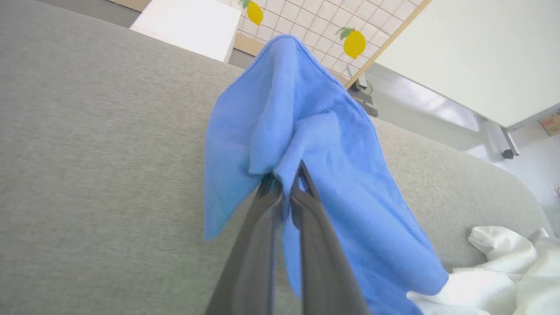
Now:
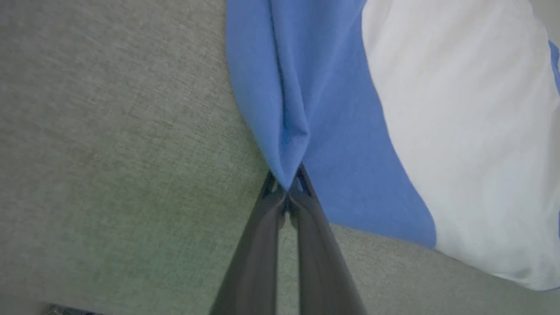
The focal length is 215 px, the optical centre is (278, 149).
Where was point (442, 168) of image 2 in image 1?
out of view
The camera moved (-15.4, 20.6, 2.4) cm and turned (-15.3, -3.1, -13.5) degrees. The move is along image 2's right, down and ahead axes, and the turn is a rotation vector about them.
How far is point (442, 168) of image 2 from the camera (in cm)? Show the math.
Match in image 1: out of view, so can't triangulate
Estimated depth ≈ 15.4 cm
